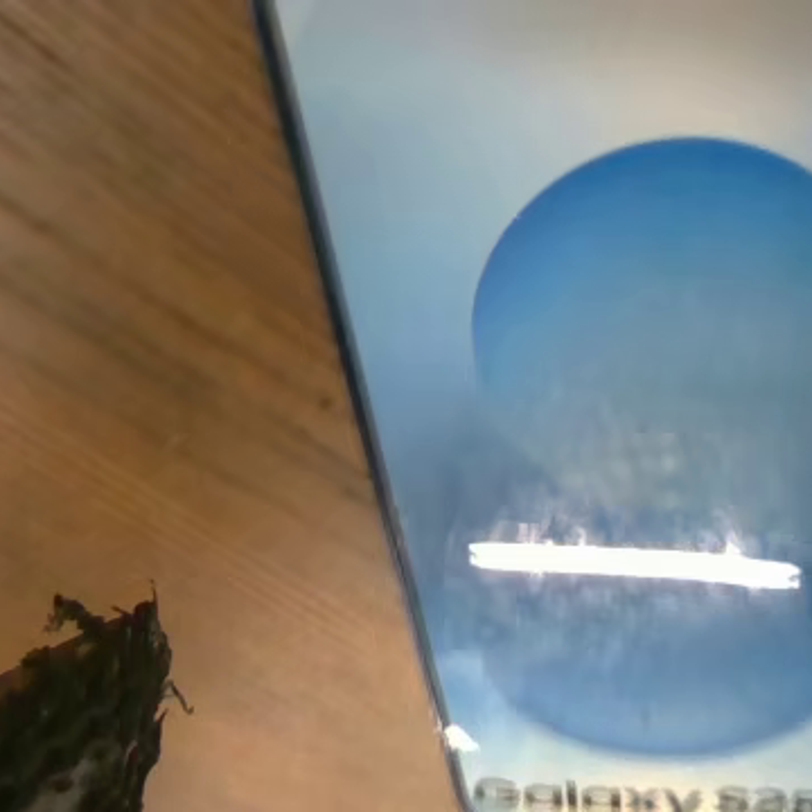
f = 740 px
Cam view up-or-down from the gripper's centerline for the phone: up
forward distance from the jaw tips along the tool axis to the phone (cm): 1.1
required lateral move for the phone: right
